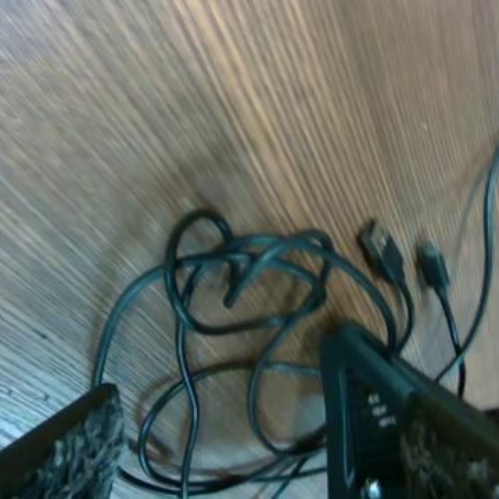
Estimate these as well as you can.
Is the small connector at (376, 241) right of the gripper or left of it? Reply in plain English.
My answer: right.

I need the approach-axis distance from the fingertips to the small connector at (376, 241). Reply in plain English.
Around 104mm to go.

